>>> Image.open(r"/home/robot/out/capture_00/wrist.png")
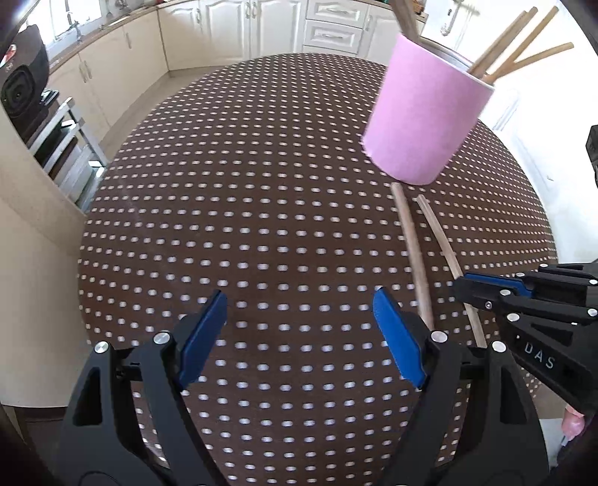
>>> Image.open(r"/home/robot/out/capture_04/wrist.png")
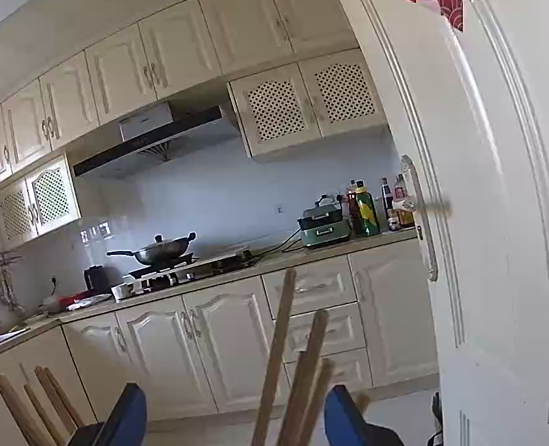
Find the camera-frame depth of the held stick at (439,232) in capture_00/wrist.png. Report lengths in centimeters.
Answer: 16.9
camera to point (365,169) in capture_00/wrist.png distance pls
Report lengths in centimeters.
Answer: 19.3
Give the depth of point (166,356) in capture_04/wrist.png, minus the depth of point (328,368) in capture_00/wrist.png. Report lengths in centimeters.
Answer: 170.6
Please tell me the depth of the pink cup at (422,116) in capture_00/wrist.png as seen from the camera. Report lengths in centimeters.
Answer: 13.8
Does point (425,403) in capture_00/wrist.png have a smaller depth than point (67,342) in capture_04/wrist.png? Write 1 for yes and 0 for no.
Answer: 1
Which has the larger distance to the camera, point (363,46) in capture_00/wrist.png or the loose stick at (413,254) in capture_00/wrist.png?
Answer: point (363,46) in capture_00/wrist.png
